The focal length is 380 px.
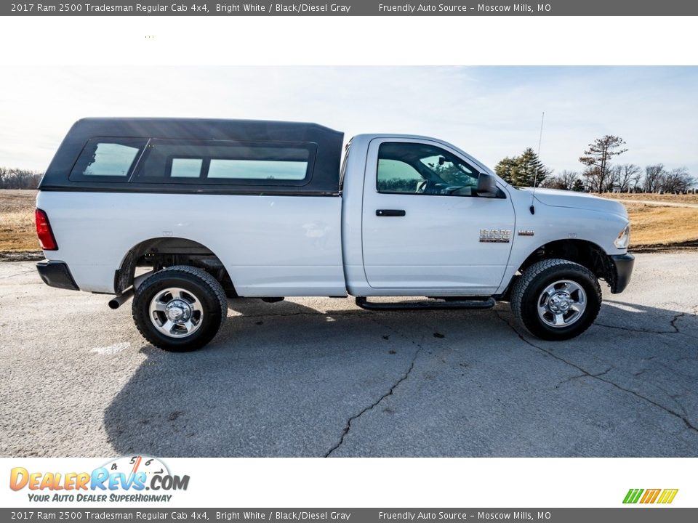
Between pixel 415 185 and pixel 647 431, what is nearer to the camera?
pixel 647 431

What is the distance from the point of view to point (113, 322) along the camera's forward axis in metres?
4.47

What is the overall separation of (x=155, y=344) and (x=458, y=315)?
342 centimetres

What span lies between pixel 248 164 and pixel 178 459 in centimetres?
252

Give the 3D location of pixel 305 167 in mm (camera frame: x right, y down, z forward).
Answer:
(-418, -911, 3699)

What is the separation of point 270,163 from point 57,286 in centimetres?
232

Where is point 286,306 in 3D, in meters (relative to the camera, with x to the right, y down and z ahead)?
(-0.85, 0.61, 5.21)

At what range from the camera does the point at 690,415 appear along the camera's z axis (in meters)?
2.72

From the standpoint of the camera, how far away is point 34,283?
6.09 metres

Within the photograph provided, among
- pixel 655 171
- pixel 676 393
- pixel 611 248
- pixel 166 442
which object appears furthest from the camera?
pixel 655 171

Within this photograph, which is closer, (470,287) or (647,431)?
(647,431)

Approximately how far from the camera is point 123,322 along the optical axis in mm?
4500

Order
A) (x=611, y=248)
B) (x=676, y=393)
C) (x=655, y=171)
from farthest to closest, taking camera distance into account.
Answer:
(x=655, y=171), (x=611, y=248), (x=676, y=393)

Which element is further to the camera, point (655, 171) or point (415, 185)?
point (655, 171)

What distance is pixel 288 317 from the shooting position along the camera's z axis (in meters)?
4.76

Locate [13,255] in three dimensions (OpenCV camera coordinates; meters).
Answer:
(-7.08, -0.13, 8.07)

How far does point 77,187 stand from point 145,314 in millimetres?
1289

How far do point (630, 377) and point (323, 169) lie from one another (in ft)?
10.7

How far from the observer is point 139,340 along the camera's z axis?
13.1ft

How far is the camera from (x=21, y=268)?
7098 mm

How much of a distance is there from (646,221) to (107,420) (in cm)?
1947

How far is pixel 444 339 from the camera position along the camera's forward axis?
159 inches

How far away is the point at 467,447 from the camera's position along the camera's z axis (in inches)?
93.7
